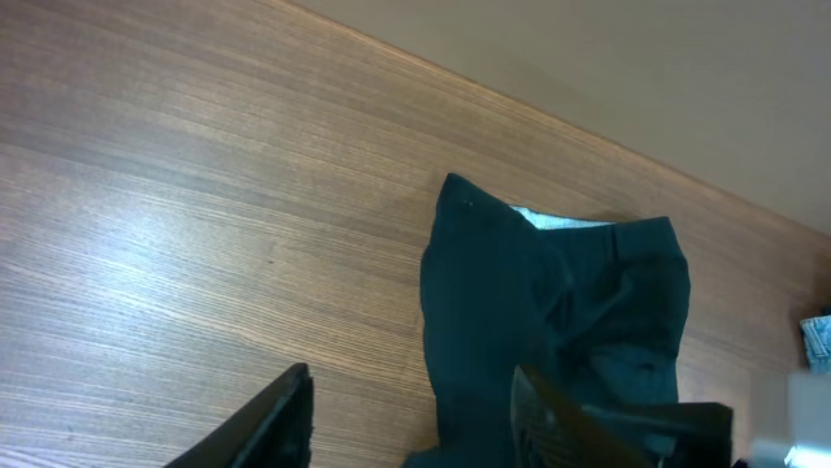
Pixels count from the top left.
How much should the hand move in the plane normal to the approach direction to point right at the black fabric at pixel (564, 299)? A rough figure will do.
The alignment correction needed for the black fabric at pixel (564, 299) in the gripper's own frame is 16 cm right and 20 cm down.

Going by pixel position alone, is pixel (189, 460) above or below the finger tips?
In the image, pixel (189, 460) is below the finger tips.

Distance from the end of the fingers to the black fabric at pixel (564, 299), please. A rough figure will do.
The separation between the fingertips and the black fabric at pixel (564, 299) measures 41 cm.

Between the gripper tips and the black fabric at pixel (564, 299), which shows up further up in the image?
The black fabric at pixel (564, 299) is further up in the image.

